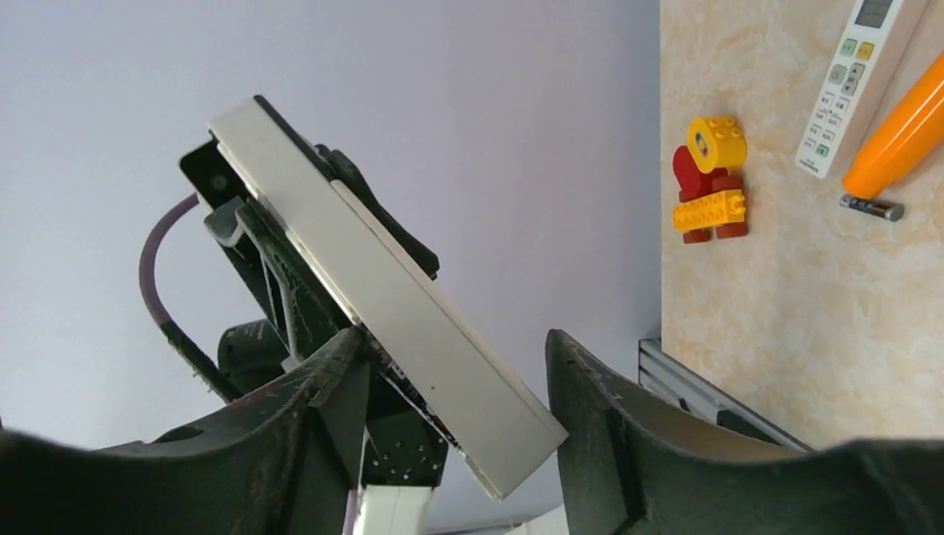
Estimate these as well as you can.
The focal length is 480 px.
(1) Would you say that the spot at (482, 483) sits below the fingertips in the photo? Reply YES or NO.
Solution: YES
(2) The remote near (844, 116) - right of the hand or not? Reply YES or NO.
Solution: YES
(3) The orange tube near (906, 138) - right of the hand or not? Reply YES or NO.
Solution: YES
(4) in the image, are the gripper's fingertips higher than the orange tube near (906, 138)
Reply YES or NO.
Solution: NO
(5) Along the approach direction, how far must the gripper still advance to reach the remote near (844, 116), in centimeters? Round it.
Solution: approx. 22 cm
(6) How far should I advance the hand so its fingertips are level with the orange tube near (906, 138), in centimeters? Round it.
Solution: approx. 17 cm
